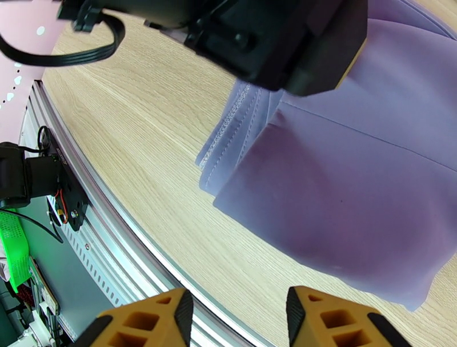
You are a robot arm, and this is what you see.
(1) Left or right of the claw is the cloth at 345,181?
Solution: right
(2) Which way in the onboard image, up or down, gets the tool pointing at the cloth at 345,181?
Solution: up
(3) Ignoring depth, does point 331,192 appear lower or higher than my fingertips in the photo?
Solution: higher
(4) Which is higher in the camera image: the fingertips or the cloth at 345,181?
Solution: the cloth at 345,181
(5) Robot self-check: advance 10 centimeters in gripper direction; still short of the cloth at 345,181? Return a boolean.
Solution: false
